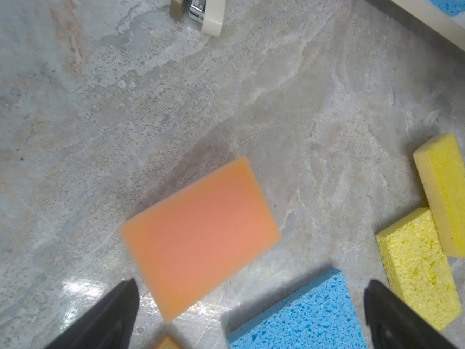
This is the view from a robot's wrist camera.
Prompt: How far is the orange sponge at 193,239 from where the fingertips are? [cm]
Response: 8.4

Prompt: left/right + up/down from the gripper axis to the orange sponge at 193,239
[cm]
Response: left: 3.9; down: 3.6

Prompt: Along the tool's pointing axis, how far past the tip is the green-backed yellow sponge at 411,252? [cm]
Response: 12.0

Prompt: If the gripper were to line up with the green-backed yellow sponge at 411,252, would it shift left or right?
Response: right

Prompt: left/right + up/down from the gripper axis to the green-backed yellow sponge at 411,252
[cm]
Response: right: 17.6; down: 11.0

